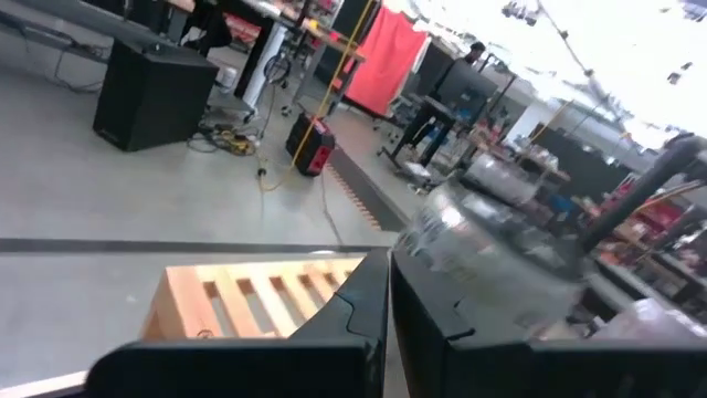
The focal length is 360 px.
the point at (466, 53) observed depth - 204.7 inches
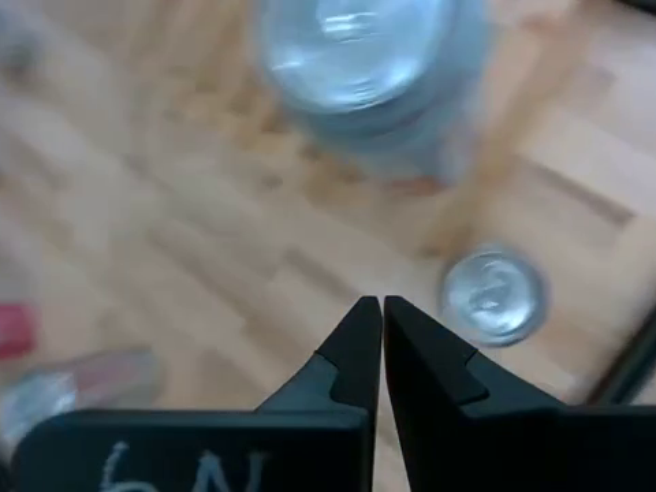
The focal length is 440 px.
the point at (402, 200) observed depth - 15.5 inches
